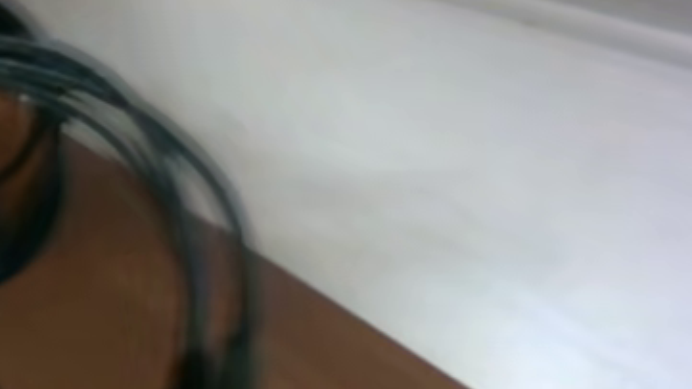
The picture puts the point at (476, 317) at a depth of 23.4in.
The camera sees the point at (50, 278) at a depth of 27.8in.
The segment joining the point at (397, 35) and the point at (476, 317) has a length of 10.4in.
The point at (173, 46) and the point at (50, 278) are 12.4in apart.
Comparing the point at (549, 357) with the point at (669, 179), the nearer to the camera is the point at (669, 179).
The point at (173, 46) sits 27.0in from the camera.
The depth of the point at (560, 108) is 18.0in.
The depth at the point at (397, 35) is 20.0in.
